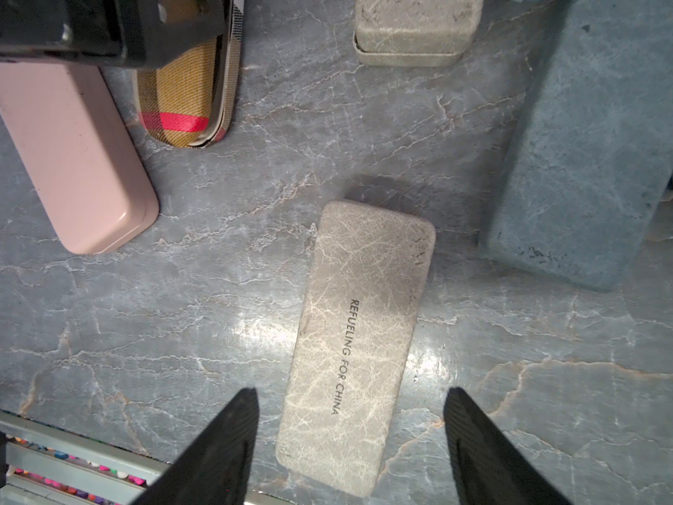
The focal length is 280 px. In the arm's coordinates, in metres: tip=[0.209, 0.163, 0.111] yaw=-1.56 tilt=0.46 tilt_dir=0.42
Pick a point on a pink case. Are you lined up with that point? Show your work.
Pink case: pixel (58, 111)
Spot straight below the gripper: (371, 336)
Error right in the image ~ -0.224 m
Error up in the image ~ 0.132 m
Image right, in the arm's axes = (cos(yaw), sin(yaw)) = (cos(-1.56), sin(-1.56)) = (0.011, -1.000)
Image up, in the arm's axes = (-sin(yaw), cos(yaw)) = (1.000, 0.011)
Move = error right * image right + error up * image up = -0.224 * (0.011, -1.000) + 0.132 * (1.000, 0.011) = (0.130, 0.225) m
Goal = tip + move = (0.209, 0.163) + (0.130, 0.225) = (0.339, 0.388) m
Length of the move = sqrt(0.130**2 + 0.225**2) = 0.260 m
Lined up (within 0.02 m)? 0.260 >= 0.02, so no
